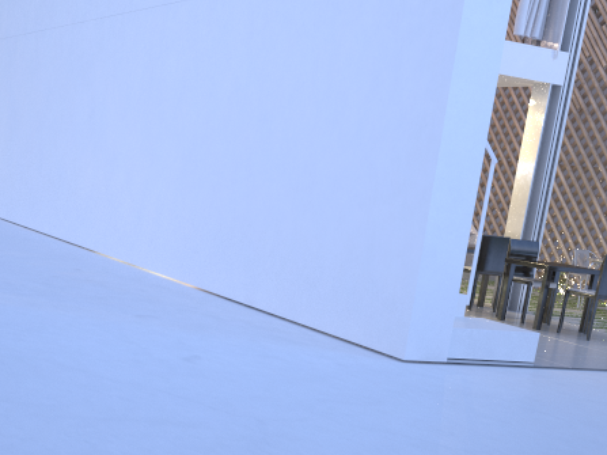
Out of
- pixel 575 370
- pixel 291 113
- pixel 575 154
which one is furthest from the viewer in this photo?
pixel 575 154

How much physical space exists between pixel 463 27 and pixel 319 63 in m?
0.96

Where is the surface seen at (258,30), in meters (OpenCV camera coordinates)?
(-0.21, -0.84, 5.58)

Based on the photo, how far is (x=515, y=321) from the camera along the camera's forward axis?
6259 mm

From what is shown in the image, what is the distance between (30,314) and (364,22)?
1.70 m

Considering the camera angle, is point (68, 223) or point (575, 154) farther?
point (575, 154)

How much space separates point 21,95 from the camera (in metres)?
9.26

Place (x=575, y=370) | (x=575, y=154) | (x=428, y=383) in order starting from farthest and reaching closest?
(x=575, y=154) > (x=575, y=370) > (x=428, y=383)

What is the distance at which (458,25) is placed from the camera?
4.20 meters

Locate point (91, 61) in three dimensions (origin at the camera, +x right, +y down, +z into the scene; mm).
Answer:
(-1363, -1006, 7731)

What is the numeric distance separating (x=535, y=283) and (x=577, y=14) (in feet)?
5.02

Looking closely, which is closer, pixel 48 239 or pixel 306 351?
pixel 306 351

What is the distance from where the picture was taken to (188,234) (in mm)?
6130

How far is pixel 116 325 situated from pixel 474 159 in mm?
1421

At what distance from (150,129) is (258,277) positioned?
170cm

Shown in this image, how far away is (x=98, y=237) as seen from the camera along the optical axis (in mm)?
7428

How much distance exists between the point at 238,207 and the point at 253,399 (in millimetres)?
2547

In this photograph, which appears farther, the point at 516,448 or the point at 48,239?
the point at 48,239

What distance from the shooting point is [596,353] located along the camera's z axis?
17.1 feet

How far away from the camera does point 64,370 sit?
3221 mm

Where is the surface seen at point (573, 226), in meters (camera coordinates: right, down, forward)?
(1.99, 0.03, 8.85)

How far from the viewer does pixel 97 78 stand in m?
7.62

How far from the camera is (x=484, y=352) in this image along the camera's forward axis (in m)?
4.47
